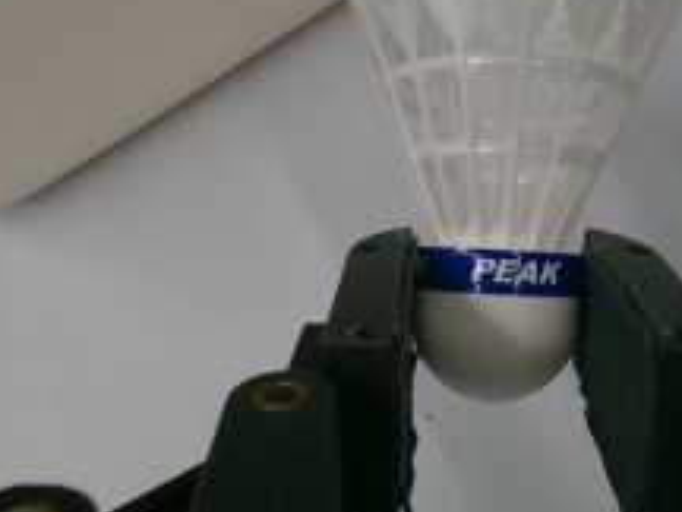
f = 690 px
What's the depth to pixel column 462, row 406, in m?
0.165 meters
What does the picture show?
A dark gripper holds a white shuttlecock with a blue band above a pale, plain surface, with a beige object in the upper left corner.
Find the distance between the white plastic shuttlecock @ column 519, row 93 and the camera. Answer in m.
0.070 meters
Depth reading at pixel column 475, row 270, in m?
0.079 meters
Pixel column 216, row 241 — depth, in m?
0.206 meters
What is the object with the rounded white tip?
A badminton shuttlecock
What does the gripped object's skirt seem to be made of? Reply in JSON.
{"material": "plastic"}
